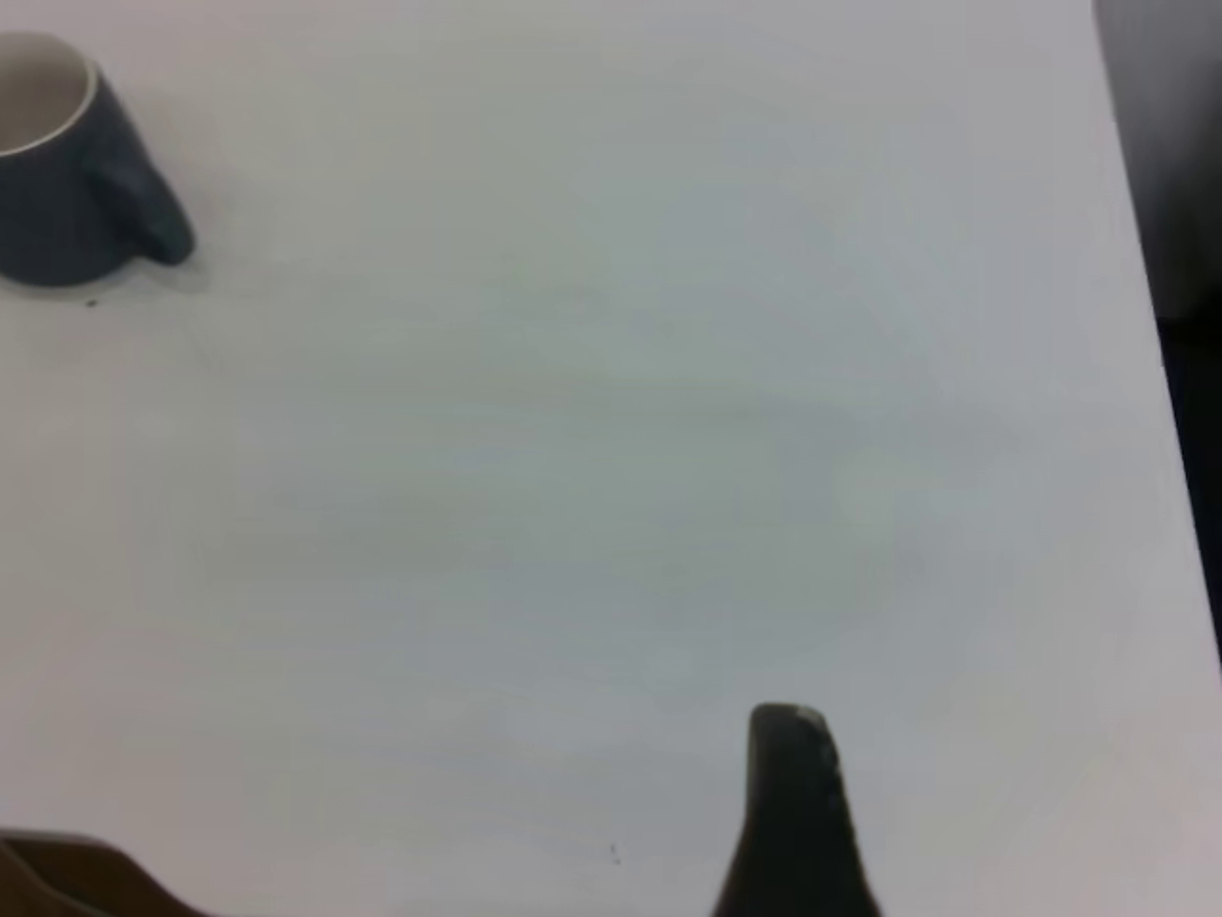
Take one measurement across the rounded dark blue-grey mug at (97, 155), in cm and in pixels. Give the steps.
Actual size ~ 9.7 cm
Opposite edges: (97, 65), (97, 277)
Size in pixels = 277 - 65 = 212 px
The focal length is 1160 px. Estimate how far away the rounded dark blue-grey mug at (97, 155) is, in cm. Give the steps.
Distance from the camera = focal length * actual size / size in pixels = 1160 * 9.7 / 212 = 53.1 cm
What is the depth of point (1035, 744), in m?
0.468
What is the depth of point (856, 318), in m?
0.561
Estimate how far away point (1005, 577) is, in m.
0.501
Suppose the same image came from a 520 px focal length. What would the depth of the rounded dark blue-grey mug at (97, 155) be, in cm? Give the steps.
Distance from the camera = focal length * actual size / size in pixels = 520 * 9.7 / 212 = 23.8 cm
